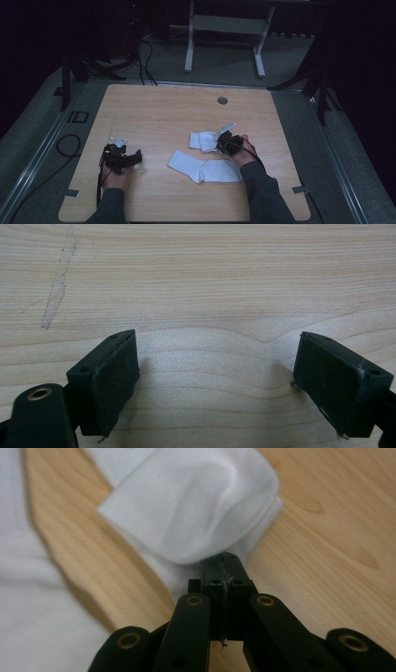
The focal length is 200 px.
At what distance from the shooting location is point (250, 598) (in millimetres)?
75

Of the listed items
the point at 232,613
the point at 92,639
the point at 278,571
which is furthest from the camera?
the point at 278,571

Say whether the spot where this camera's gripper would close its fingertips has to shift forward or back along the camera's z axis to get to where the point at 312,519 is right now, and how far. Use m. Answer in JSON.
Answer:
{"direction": "forward", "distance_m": 0.020}

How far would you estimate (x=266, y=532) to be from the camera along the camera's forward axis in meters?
0.124

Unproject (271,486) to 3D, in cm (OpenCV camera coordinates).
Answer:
(4.1, -4.1, 11.2)

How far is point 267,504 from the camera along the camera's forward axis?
10.8 centimetres

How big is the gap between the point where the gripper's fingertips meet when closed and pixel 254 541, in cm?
3.0

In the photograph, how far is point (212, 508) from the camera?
0.354 feet

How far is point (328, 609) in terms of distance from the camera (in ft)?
0.395

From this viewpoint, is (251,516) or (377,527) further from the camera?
(377,527)

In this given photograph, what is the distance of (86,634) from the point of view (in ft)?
0.329

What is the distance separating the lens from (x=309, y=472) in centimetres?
14.0

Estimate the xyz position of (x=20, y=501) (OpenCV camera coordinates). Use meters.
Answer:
(-0.094, -0.031, 0.107)

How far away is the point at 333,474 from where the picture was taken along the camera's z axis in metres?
0.143

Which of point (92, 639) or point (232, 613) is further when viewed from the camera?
point (92, 639)

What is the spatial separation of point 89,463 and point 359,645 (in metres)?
0.151

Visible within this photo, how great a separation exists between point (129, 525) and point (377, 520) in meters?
0.165

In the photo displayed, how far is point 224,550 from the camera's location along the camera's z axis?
0.335 ft

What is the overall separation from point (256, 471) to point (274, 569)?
58 millimetres

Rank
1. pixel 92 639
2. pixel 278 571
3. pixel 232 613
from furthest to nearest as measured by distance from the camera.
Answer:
pixel 278 571 > pixel 92 639 > pixel 232 613

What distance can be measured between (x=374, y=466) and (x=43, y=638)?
0.778 ft

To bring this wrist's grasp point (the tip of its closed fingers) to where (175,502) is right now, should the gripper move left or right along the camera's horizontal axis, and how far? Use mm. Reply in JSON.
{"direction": "left", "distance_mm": 20}

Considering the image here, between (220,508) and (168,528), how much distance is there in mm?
31

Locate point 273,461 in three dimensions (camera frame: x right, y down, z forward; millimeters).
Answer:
(52, -68, 138)

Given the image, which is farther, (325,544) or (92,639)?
(325,544)

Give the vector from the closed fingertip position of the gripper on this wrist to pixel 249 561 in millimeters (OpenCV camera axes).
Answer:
(21, -8, 5)

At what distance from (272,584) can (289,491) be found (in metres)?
0.065
